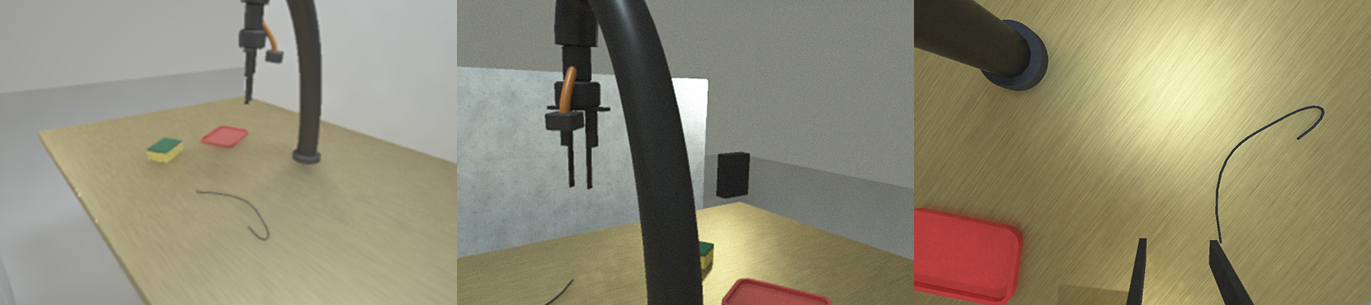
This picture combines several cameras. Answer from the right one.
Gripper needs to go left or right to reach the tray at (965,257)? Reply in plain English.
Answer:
Horizontally, the tray at (965,257) is offset from the gripper to the left.
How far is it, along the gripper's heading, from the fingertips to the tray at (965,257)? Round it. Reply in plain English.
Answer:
The tray at (965,257) lies ahead of the gripper tips, along the gripper axis, by 0.23 meters.
